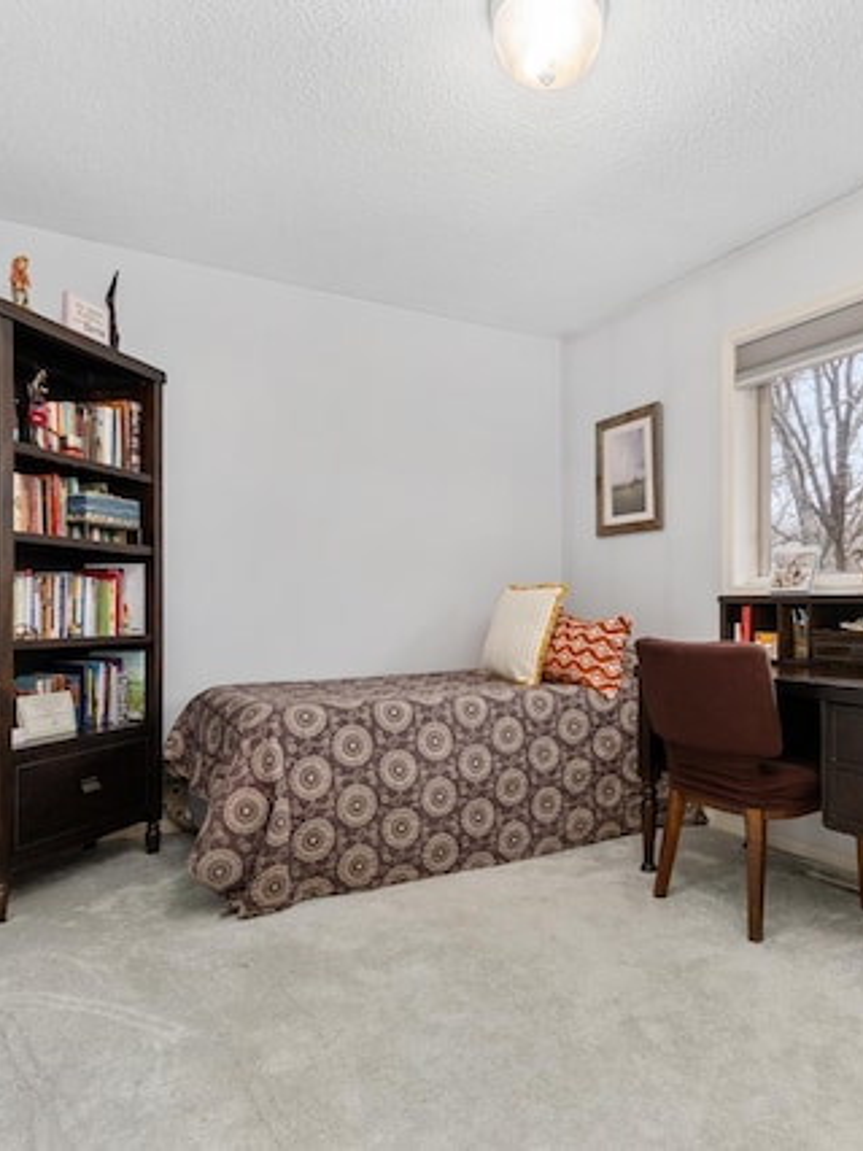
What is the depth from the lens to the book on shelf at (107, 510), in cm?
295.5
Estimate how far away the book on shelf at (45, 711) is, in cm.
271.7
